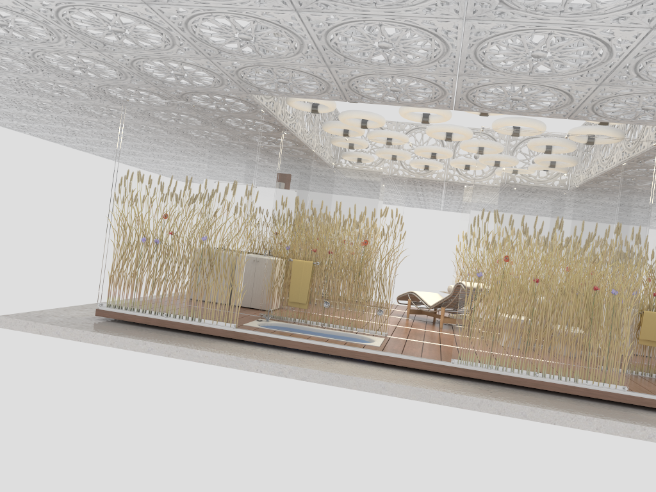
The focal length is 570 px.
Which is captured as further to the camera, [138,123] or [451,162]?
[451,162]

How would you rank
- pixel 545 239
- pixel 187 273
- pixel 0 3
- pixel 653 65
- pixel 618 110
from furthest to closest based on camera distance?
pixel 653 65 → pixel 187 273 → pixel 545 239 → pixel 618 110 → pixel 0 3

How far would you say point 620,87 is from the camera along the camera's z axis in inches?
194

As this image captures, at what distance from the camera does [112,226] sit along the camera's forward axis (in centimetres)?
699

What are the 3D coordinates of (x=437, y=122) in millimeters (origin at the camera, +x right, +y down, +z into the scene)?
(1519, -1724, 7900)

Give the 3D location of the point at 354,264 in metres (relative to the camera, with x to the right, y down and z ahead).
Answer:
(0.36, 0.25, 7.68)

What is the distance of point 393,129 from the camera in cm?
1269

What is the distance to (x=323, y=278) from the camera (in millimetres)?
7749

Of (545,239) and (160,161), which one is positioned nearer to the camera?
(545,239)

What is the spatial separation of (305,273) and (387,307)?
119 centimetres

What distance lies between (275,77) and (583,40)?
3075mm

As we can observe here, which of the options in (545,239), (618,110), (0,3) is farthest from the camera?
(545,239)

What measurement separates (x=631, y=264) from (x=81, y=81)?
6.86 meters

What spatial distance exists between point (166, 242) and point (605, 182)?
196 inches

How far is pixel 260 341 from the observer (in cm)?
662

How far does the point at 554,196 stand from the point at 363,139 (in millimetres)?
2700

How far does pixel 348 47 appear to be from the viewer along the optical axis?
659 centimetres

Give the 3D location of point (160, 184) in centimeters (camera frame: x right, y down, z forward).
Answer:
(-203, -74, 688)

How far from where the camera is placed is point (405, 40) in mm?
4493

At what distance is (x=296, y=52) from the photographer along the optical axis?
5.11 meters

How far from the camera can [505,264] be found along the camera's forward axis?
6.11 m

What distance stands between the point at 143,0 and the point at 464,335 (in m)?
4.45

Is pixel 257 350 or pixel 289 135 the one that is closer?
pixel 257 350
